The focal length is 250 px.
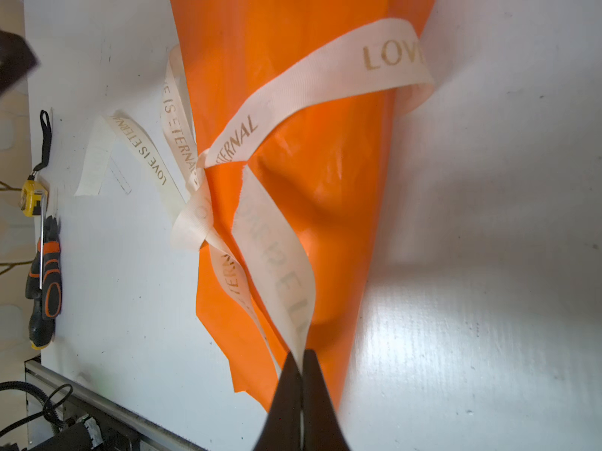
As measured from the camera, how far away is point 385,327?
16.5cm

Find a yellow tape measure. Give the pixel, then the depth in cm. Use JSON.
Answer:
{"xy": [31, 199], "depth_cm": 42.9}

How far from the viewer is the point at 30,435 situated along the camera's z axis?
50.4 centimetres

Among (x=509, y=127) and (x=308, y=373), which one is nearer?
(x=308, y=373)

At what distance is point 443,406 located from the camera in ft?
0.493

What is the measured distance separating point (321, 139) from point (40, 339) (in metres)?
0.585

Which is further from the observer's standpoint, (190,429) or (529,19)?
(190,429)

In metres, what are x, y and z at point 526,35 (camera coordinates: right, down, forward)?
(0.113, -0.089, 0.124)

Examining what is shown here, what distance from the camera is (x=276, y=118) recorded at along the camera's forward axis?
11.8 cm

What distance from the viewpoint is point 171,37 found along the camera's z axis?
260 millimetres

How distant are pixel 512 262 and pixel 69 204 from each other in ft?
1.809

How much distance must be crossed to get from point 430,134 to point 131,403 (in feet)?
1.405

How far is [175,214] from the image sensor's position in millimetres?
264

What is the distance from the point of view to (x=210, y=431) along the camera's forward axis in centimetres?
25.1

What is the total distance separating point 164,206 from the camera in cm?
27.5

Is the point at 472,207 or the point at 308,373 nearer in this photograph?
the point at 308,373

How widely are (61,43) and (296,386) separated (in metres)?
0.601

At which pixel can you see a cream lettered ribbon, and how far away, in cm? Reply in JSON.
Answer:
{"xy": [284, 98], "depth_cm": 11.3}

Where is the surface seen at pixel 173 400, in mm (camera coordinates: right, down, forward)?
(-139, 178, 280)
